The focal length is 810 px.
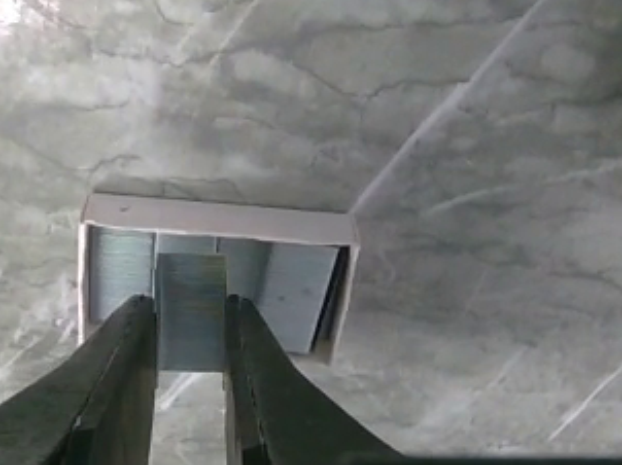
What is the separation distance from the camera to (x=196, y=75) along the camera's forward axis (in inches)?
5.93

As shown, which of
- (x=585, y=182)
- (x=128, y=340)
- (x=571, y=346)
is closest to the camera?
(x=128, y=340)

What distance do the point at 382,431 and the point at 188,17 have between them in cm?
10.8

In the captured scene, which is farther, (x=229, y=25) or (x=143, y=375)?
(x=229, y=25)

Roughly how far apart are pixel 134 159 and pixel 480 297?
0.080m

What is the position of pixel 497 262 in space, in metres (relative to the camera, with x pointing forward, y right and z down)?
(0.176, 0.039, 0.006)

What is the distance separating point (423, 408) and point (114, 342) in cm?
10.1

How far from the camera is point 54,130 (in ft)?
0.503

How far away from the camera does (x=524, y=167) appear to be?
6.54 inches

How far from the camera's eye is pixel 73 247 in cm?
16.6

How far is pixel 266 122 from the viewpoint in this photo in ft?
0.514

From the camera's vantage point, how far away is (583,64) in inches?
6.17

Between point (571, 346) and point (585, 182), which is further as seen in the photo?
point (571, 346)

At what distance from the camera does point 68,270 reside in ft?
0.554

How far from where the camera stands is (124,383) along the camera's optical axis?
3.94 inches

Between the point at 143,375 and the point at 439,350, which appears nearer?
the point at 143,375

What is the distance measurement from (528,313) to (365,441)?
4.19 inches

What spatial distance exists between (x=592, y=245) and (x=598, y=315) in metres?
0.018

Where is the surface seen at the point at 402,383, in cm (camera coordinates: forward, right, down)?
(19.1, 2.1, 3.5)

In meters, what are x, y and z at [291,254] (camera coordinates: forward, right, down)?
(0.158, -0.004, 0.004)

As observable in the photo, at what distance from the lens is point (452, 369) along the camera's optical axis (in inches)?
7.47

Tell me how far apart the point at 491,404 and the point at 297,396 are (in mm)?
110

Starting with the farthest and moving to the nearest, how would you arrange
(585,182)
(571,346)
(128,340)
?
(571,346) → (585,182) → (128,340)
